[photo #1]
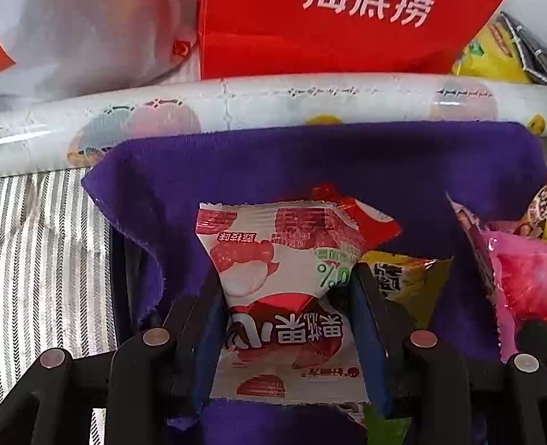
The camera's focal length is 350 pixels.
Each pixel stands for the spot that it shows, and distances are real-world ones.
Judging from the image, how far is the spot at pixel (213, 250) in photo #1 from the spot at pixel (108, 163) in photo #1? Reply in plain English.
About 9.9 cm.
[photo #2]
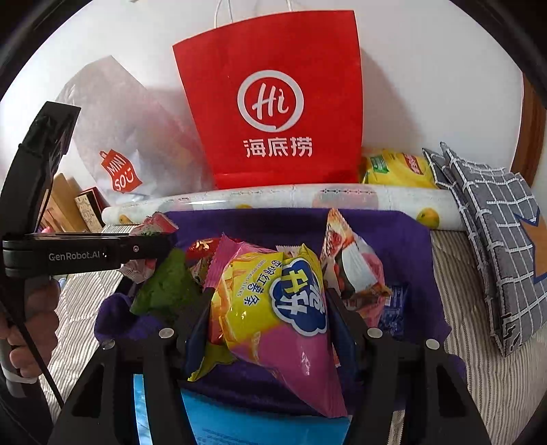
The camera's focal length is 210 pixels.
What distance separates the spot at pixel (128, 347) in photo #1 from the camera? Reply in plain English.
Looks like 7.8 cm.
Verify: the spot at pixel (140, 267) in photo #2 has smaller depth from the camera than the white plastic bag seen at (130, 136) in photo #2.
yes
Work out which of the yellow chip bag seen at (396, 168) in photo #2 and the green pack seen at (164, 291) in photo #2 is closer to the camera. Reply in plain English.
I'd say the green pack.
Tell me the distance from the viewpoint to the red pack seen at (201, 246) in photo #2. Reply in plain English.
I'd say 20.7 cm.
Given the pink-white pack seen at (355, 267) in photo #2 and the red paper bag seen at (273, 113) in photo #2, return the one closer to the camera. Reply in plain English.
The pink-white pack is in front.
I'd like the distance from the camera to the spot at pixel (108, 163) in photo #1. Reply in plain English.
Roughly 17.0 cm from the viewpoint.
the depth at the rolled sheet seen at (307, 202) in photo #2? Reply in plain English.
25.0 cm, roughly.
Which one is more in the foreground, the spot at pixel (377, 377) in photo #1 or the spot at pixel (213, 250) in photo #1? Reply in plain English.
Looks like the spot at pixel (377, 377) in photo #1.
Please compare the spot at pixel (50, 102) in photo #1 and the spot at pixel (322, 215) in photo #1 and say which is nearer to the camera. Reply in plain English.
The spot at pixel (322, 215) in photo #1, by the look of it.
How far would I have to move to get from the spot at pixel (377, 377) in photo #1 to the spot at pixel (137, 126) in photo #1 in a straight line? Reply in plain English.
That's roughly 17.1 cm.
